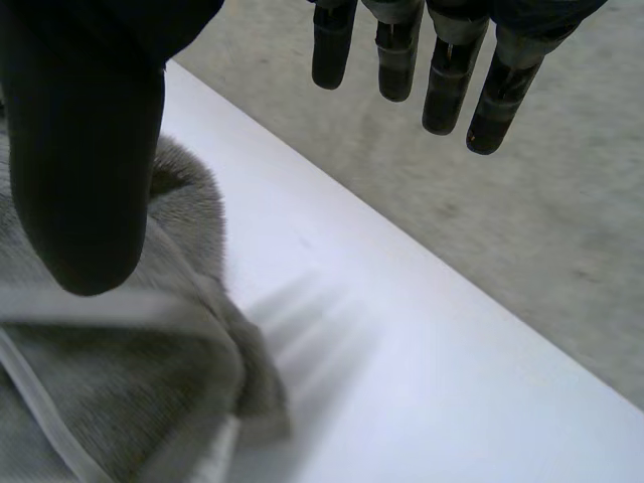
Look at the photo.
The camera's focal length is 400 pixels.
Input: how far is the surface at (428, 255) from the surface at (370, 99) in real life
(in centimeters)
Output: 26.8
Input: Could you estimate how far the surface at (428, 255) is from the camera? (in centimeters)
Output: 62.3
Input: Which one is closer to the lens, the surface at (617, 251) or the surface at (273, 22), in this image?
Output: surface at (617, 251)
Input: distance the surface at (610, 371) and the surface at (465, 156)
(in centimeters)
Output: 37.6
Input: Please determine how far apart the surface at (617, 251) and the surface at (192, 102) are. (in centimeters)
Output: 67.6
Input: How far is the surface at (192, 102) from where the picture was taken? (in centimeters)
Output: 66.1
